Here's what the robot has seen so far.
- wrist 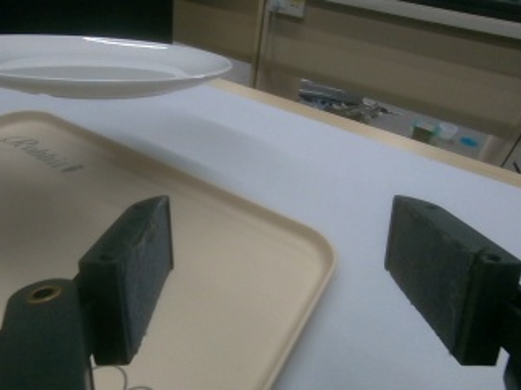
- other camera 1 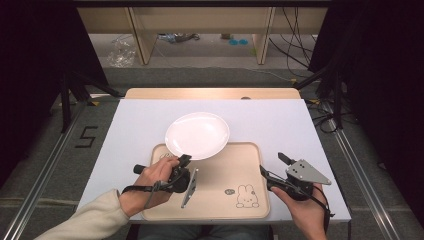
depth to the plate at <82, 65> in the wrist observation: 318 millimeters.
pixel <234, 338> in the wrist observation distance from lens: 206 millimeters.
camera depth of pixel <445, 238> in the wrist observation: 78 millimeters.
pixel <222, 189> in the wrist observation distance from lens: 308 millimeters.
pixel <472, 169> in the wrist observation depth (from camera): 523 millimeters.
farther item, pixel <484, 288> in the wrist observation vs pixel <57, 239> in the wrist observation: Pixel <57, 239> in the wrist observation.
